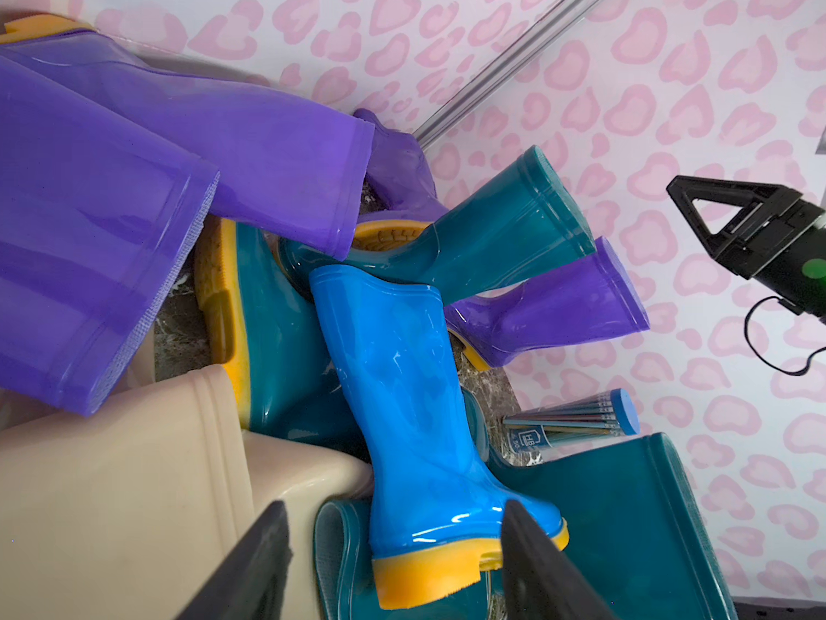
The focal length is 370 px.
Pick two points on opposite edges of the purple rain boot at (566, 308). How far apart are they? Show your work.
True size ~ 27.5 cm
Endpoints: (465, 354), (630, 280)
Size in pixels = sqrt((630 - 465)**2 + (354 - 280)**2) = 181 px
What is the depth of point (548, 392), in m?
0.80
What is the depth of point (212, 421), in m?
0.20
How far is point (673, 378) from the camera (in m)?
0.67
